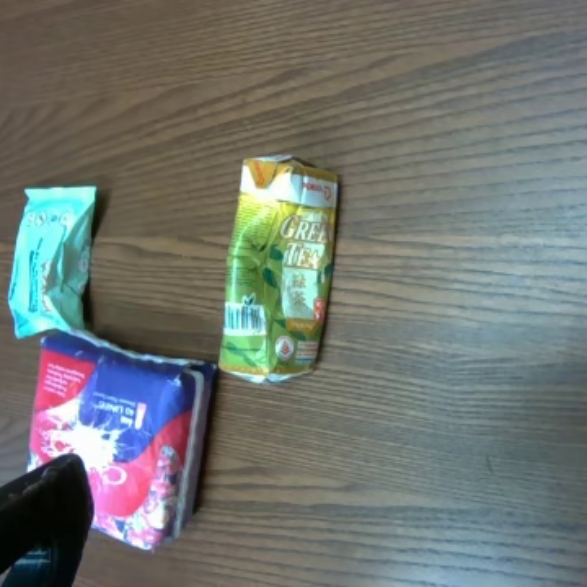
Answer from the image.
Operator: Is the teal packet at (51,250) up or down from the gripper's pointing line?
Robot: To aim directly at the teal packet at (51,250), the end effector must shift, in its own frame, down.
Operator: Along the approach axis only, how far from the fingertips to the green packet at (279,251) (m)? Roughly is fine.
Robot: That'd be 0.23 m.
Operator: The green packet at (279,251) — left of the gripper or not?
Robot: yes
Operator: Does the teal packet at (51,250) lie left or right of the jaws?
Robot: Left.
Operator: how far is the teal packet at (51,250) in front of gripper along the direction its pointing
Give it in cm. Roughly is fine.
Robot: Something like 32 cm.
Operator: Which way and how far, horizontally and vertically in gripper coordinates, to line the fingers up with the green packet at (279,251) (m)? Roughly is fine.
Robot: Move 0.04 m to the left and 0.04 m down.
